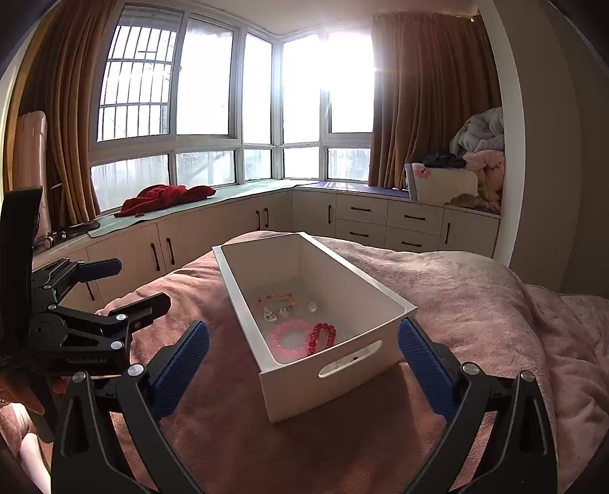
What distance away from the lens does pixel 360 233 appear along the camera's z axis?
152.1 cm

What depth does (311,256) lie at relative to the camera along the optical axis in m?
0.428

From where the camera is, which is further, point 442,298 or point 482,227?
point 482,227

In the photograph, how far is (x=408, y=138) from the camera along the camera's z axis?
1.482 metres

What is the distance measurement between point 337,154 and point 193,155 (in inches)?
51.01

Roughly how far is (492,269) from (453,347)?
0.830 feet

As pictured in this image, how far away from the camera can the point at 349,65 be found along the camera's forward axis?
1.626 metres

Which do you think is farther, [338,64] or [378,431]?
[338,64]

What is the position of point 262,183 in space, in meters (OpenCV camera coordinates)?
(-0.386, -0.639, 2.054)

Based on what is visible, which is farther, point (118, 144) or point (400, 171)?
point (400, 171)

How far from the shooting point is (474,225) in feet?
3.588

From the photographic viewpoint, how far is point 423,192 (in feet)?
3.910

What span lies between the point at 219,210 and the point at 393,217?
102.0 cm

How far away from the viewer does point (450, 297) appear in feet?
1.081

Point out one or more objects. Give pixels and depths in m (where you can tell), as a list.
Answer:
- pink ring bracelet (289,339)
- white bin (385,300): 0.269 m
- red bead bracelet (323,336)
- pink blanket (475,296): 0.308 m

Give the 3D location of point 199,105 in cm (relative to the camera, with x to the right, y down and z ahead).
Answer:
(-85.8, -121.1, 149.0)

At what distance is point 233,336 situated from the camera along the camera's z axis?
330 millimetres

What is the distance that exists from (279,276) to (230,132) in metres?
1.876
